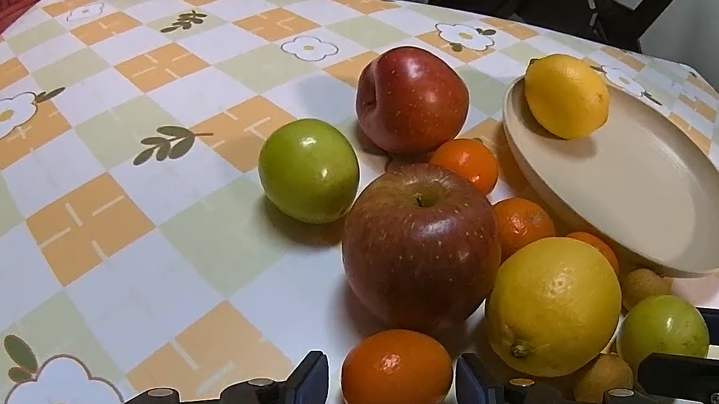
Which of the green fruit @ (308,162) or the red apple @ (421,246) has the larger y coordinate if y increases downward in the image? the red apple
To tow the red apple over to the yellow lemon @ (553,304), which way should the robot drag it, left or right? right
If one person said the red apple is left of the green fruit @ (308,162) and another said the green fruit @ (308,162) is left of the red apple, which claim would be right, the second claim or the first claim? the second claim
If the image were wrongly displayed as its mirror image, which way would one look from the yellow lemon to find the green fruit @ (308,162), left or right? right
Which way does the beige plate @ (635,179) travel if it's shoved inward, toward the photo's middle, right or left? left
